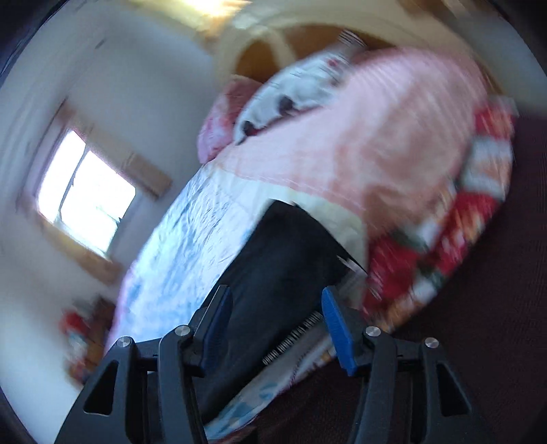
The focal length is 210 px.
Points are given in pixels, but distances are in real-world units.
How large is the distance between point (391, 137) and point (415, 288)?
0.490ft

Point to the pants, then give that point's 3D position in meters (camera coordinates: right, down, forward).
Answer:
(284, 246), at (0.008, 0.010, 0.188)

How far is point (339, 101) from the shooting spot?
0.367 m

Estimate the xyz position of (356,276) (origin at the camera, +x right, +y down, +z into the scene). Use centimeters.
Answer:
(6.5, 3.3, 15.7)

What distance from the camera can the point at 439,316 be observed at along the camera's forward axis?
11.6 cm

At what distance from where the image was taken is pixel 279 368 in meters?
0.164

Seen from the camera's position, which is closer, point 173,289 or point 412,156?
point 412,156

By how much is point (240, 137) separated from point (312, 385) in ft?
3.001

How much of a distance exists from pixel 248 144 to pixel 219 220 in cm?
39.4

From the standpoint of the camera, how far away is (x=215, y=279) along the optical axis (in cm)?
32.7

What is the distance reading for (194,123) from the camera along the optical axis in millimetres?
2060

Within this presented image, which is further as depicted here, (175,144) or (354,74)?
(175,144)

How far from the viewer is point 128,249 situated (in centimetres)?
215.6

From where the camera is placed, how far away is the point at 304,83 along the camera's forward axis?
451 mm

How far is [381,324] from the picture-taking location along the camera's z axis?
14.5cm

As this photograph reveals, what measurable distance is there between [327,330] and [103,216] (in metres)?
2.857

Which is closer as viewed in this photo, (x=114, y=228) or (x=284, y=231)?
(x=284, y=231)

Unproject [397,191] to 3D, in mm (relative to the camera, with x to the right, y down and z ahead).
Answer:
(107, -38, 160)
